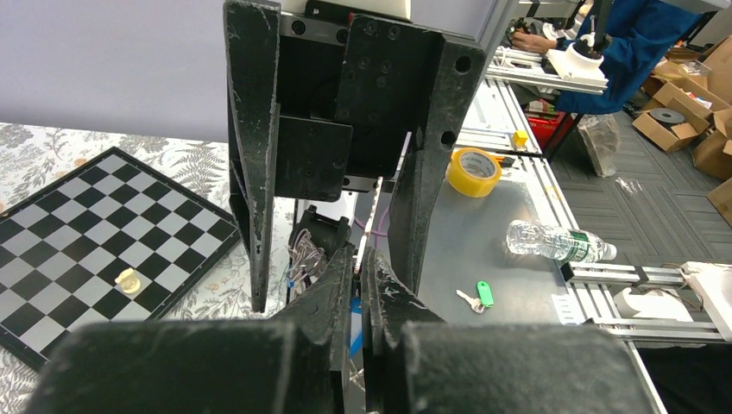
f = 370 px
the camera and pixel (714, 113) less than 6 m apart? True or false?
true

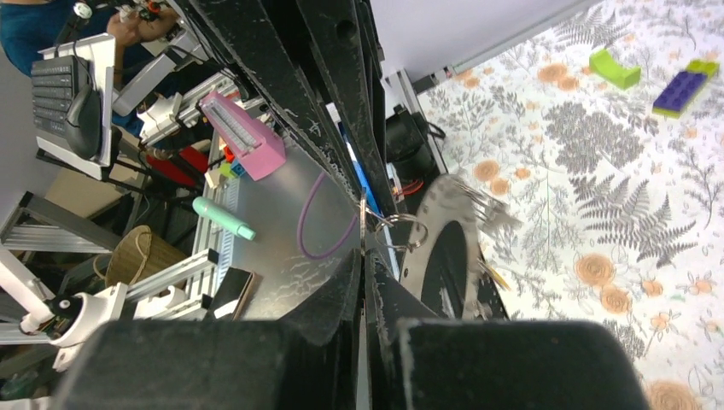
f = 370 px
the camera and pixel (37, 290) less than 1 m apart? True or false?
true

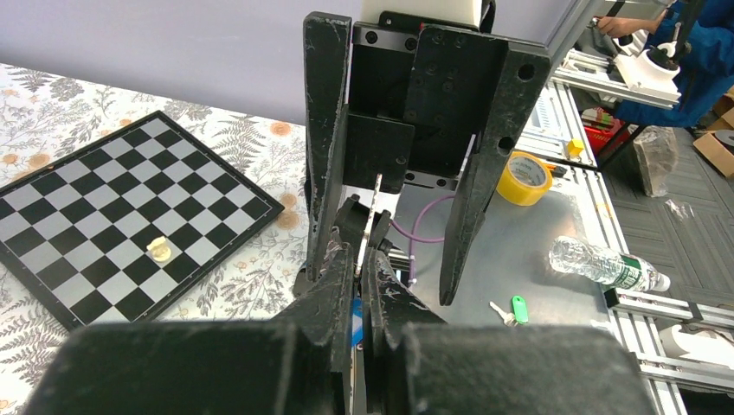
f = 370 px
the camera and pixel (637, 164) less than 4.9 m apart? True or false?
true

